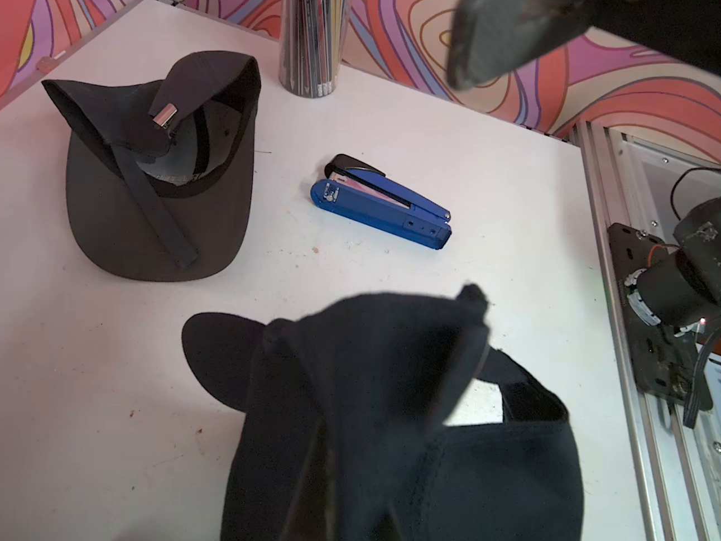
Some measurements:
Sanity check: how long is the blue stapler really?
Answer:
I make the blue stapler about 0.145 metres.
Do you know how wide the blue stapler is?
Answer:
Around 0.053 metres across.
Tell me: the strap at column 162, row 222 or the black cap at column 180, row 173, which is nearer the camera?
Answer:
The strap, it seems.
